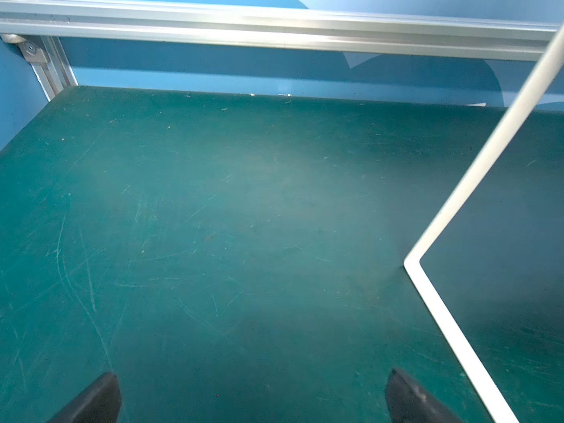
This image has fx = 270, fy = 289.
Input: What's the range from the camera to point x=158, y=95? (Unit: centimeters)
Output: Approximately 34.6 cm.
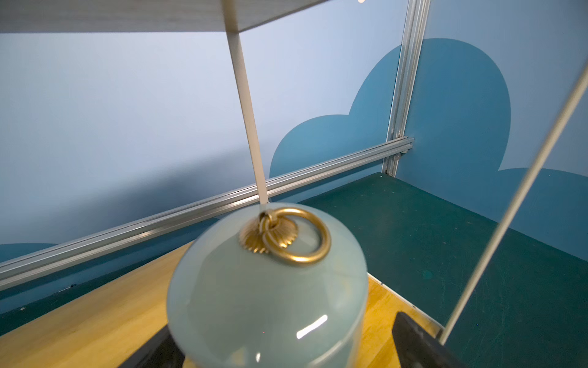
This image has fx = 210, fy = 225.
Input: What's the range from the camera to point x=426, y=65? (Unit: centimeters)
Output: Approximately 51.5 cm.
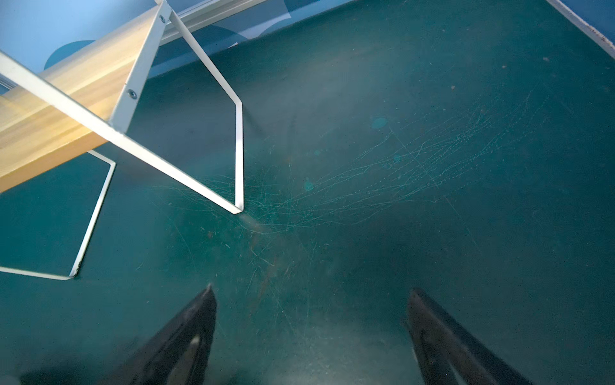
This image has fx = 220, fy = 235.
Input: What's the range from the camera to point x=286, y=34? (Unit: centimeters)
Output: Approximately 46.5 cm.
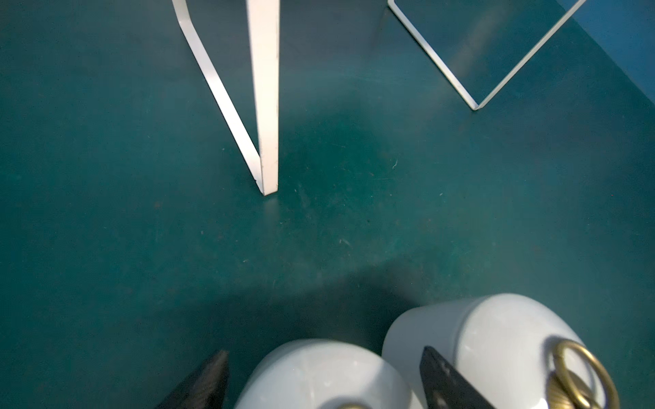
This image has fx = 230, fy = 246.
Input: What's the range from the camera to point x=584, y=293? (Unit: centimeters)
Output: Approximately 21.5 cm.
